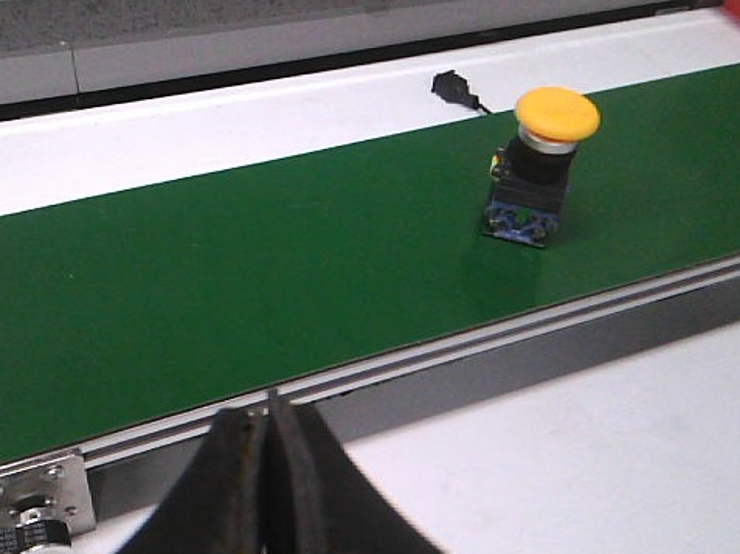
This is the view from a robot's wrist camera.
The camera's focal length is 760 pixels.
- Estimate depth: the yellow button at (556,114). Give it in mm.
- About 358 millimeters
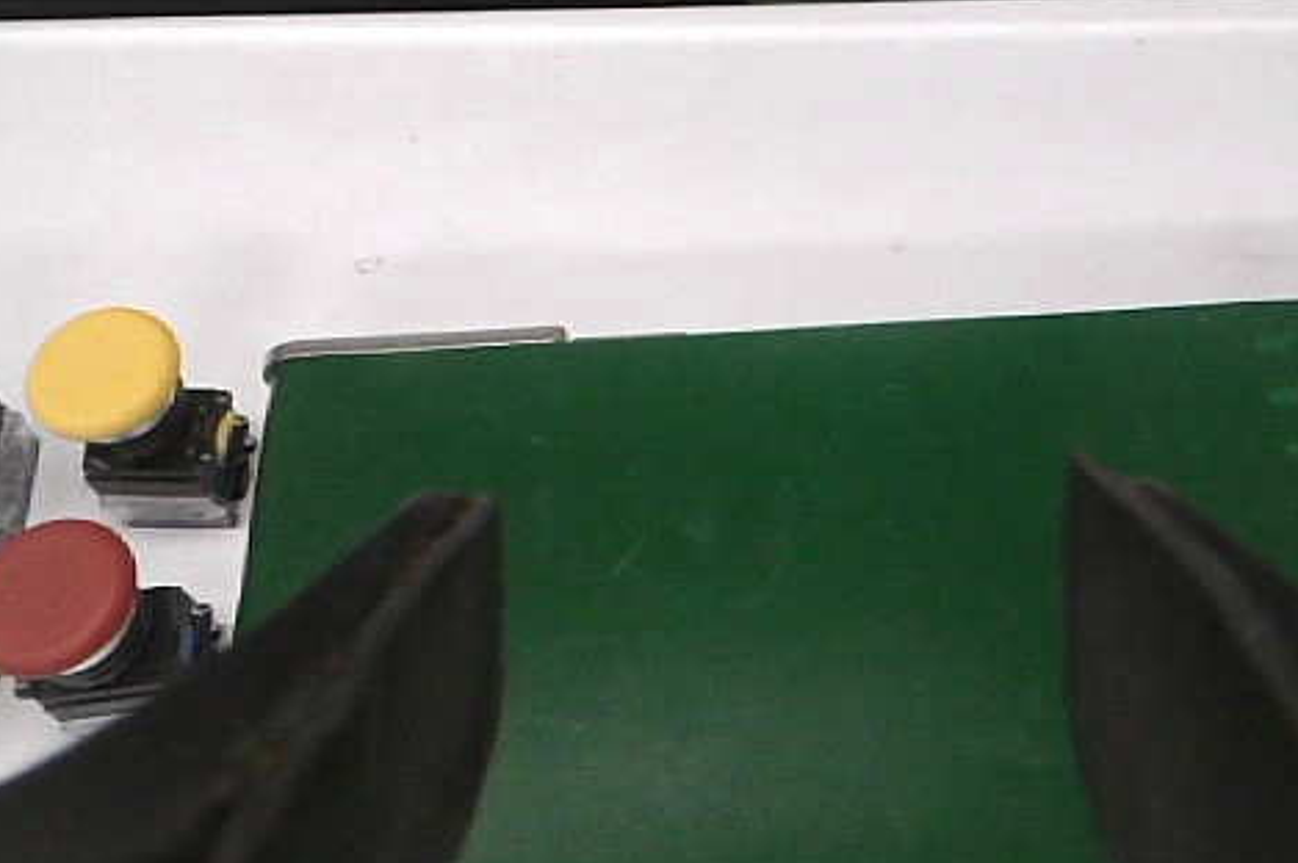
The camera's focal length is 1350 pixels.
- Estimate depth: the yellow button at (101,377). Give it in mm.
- About 347 millimeters
